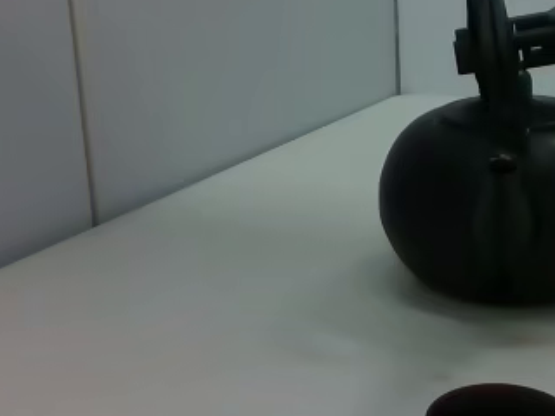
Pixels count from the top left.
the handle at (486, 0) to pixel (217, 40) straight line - 298 mm
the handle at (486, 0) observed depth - 482 mm
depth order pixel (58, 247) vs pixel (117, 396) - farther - Pixel (58, 247)
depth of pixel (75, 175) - 652 mm
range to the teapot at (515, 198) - 468 mm
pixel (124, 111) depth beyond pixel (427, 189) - 183 mm
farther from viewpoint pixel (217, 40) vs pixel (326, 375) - Pixel (217, 40)
